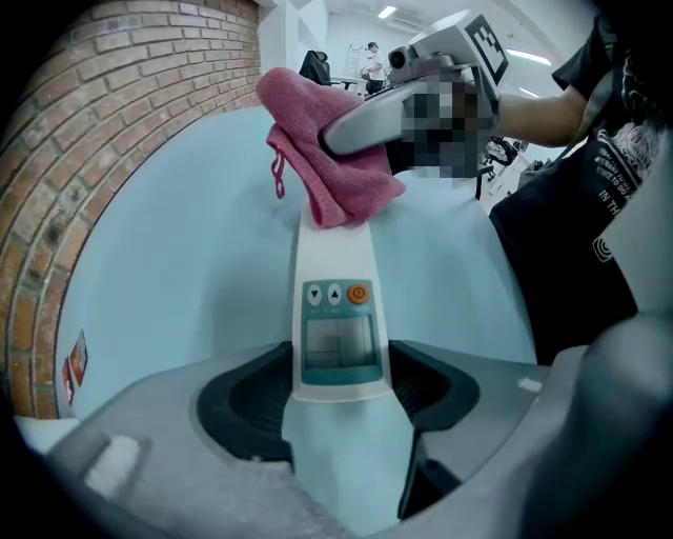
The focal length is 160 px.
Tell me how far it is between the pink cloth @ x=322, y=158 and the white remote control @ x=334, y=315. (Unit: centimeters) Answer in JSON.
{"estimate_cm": 10.2}

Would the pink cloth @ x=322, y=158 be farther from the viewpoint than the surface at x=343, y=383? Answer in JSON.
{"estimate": true}

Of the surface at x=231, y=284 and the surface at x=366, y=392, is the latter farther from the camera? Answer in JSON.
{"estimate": false}

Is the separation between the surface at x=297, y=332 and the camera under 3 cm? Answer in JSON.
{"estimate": false}

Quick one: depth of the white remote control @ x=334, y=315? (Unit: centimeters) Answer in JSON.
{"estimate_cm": 8.9}

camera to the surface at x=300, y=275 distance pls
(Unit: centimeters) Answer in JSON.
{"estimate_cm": 9.8}

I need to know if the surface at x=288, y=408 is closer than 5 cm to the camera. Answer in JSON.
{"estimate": false}

